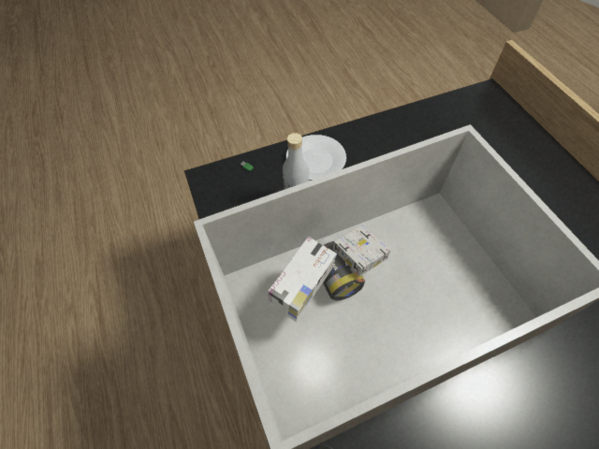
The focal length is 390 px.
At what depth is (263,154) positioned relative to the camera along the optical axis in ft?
3.579

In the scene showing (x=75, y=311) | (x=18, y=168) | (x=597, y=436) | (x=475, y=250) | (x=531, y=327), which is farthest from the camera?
(x=18, y=168)

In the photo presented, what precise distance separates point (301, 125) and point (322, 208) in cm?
132.9

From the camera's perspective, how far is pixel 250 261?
890 millimetres

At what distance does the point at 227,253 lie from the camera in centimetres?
82.2

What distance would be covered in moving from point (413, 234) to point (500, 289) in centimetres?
22.0

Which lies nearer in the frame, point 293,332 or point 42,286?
point 293,332

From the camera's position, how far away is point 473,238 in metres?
0.933

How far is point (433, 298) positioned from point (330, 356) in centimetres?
25.8

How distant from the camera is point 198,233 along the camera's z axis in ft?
2.298

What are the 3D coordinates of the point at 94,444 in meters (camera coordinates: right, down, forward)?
(-0.672, 0.725, 1.298)

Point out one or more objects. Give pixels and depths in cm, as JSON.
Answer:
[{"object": "plate", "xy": [322, 155], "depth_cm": 108.0}, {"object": "box", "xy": [301, 279], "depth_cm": 72.0}]

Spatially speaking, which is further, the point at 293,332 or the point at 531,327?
the point at 293,332

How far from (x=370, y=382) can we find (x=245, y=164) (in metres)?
0.623

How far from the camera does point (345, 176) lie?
0.773 meters

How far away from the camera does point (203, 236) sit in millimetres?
697

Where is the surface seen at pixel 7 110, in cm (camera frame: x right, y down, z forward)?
(-161.0, -62.6, 217.3)

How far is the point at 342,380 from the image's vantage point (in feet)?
2.524
